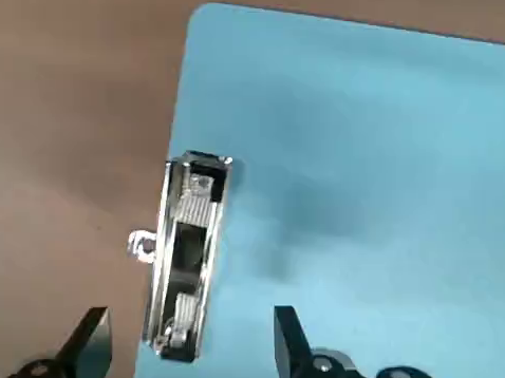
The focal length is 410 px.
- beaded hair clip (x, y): No beaded hair clip in this image.
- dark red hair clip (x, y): Can't see any dark red hair clip.
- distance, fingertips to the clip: 1.1 inches.
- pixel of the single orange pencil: Single orange pencil not found.
